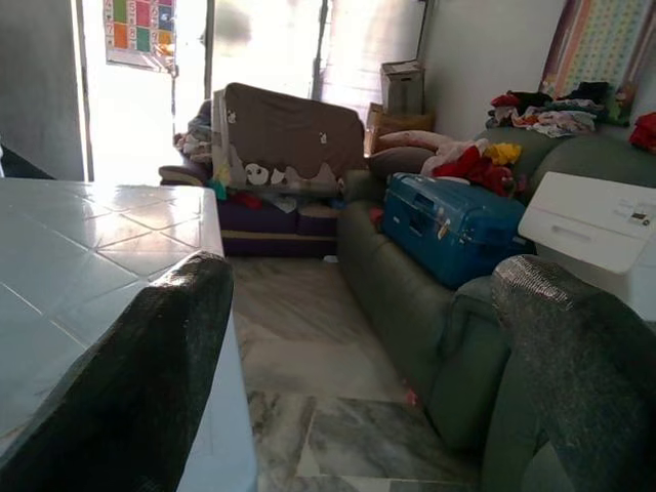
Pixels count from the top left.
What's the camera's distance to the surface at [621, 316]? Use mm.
Roughly 70 mm
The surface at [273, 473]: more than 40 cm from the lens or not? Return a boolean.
True
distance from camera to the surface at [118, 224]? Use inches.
Roughly 24.1 in
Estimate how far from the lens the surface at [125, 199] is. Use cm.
Roughly 73.4 cm
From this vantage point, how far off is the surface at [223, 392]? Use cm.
Roughly 30.5 cm
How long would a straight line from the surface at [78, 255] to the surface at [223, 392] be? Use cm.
Roughly 30.6 cm
